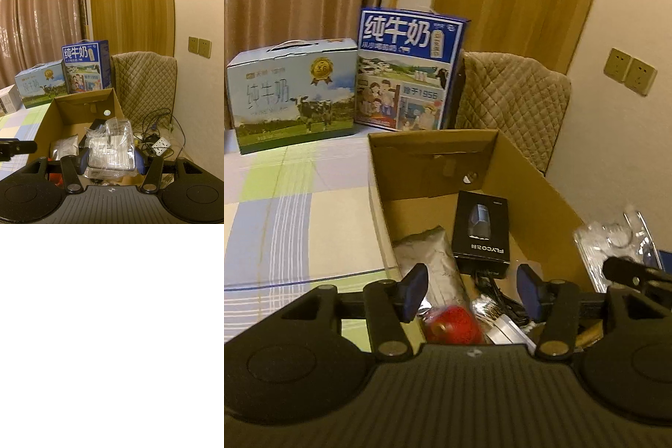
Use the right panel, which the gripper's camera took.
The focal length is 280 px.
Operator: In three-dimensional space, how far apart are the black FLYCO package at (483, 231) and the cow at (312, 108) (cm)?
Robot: That's roughly 41.7cm.
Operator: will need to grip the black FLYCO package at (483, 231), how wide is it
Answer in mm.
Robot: 77mm
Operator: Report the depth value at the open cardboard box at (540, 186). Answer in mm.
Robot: I'd estimate 364mm.
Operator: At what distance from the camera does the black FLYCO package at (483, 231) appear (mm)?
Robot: Approximately 376mm.
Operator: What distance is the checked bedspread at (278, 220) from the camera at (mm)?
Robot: 350mm from the camera.
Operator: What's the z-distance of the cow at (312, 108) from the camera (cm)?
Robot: It's about 46.2cm away.
